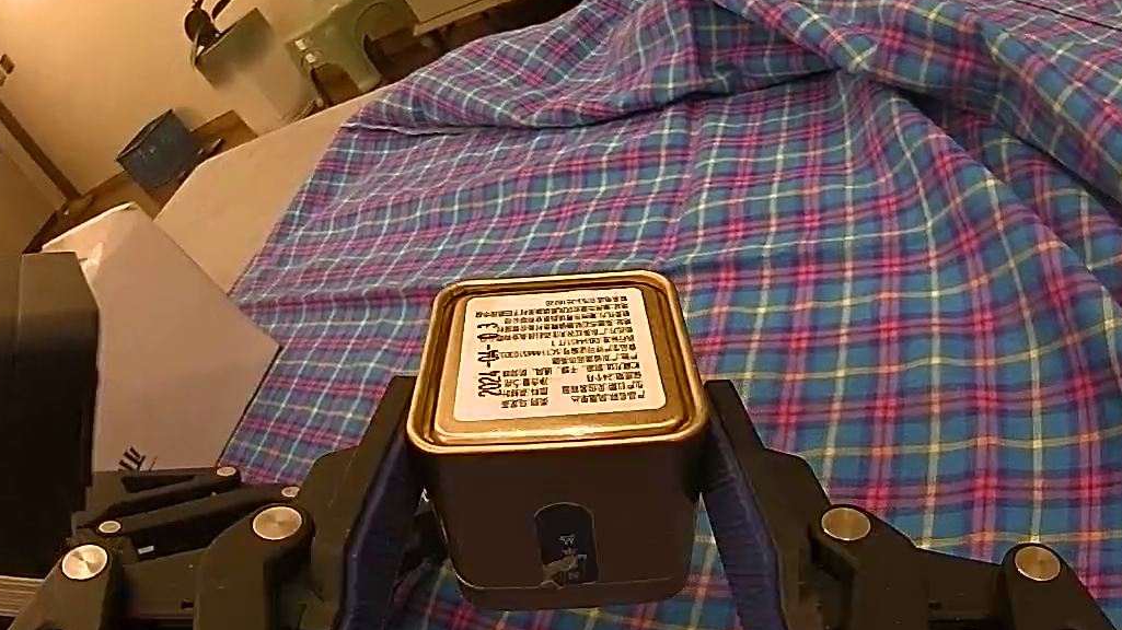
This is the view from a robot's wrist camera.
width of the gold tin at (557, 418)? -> 43 mm
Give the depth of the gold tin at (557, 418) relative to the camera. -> 100 mm
